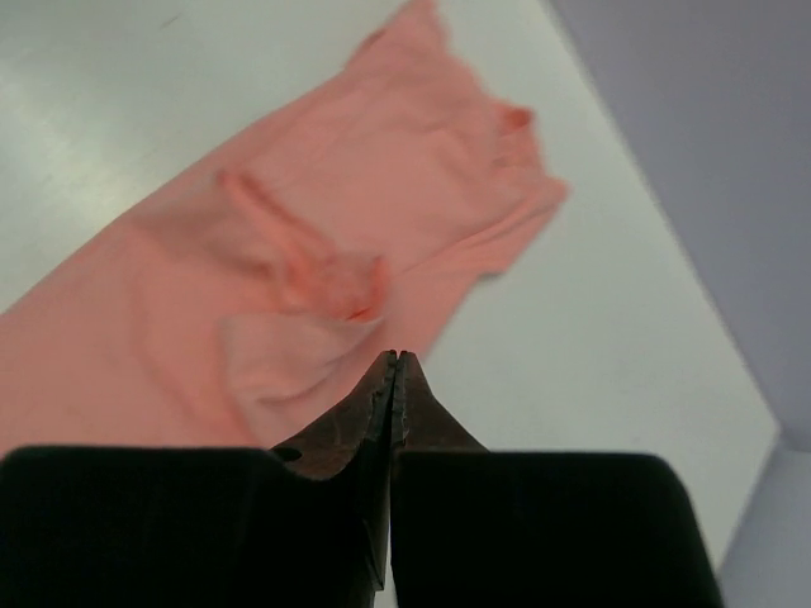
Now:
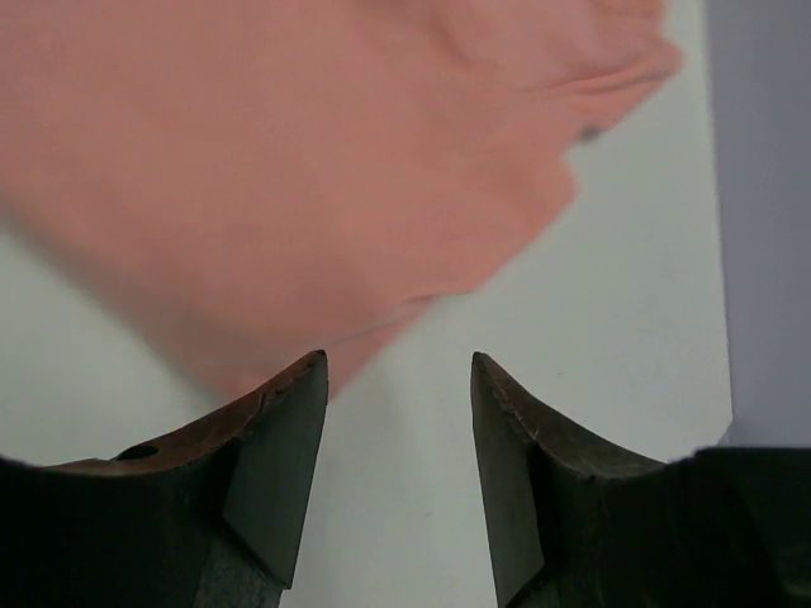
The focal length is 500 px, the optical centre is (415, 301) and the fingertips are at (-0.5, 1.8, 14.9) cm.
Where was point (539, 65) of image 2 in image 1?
[415, 244]
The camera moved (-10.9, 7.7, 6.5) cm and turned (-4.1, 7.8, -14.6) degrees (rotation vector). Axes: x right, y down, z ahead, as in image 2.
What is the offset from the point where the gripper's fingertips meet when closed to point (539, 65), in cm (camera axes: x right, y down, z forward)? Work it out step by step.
Match in image 1: (415, 244)
Lens distortion: small
Without the rotation = (415, 244) rotated by (4.1, -7.8, 14.6) degrees = (366, 200)
Parallax in x = 366 − 539 = -173 px
Pixels from centre = 366 − 415 = -49 px
Depth = (focal length × move right − pixels from centre × move ahead) / parallax = (500 × (-10.9) − (-49) × 6.5) / (-173) = (-5450 − (-318.5)) / (-173) = -5131.5 / (-173) = 29.7 cm
Right of the camera ≈ 7.4 cm
Down from the camera ≈ -14.2 cm
Offset = (right, down, depth) − fingertips = (7.4, -14.2, 29.7) − (-0.5, 1.8, 14.9) = (7.9, -16.0, 14.8) cm
Between the fingers? no
